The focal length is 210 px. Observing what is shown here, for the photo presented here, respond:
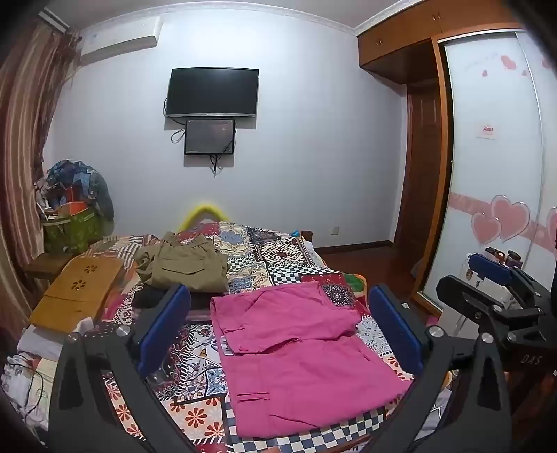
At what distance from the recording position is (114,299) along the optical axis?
1.910 feet

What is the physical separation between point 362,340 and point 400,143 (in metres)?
2.418

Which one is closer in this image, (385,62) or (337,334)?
(337,334)

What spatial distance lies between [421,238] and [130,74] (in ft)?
10.556

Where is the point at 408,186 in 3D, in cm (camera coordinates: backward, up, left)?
(-207.1, 43.3, -145.6)

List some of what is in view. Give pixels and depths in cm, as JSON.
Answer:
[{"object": "bed", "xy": [279, 258], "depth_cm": 82.0}, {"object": "pink pants", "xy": [299, 355], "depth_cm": 33.0}]

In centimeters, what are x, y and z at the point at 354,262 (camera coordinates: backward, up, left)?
(-204.4, -37.9, -76.6)

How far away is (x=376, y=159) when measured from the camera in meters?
2.056

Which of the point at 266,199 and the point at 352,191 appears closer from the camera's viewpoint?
the point at 266,199

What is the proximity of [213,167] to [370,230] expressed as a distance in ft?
5.975

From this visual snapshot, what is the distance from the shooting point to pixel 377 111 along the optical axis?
1892mm

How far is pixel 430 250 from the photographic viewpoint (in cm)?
119.6

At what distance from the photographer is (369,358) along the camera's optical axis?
13.64 inches

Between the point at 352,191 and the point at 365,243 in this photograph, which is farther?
the point at 365,243

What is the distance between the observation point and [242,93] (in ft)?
4.748

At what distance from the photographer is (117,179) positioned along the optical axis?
1393 mm

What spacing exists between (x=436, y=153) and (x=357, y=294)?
1878mm

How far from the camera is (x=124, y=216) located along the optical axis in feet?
4.934
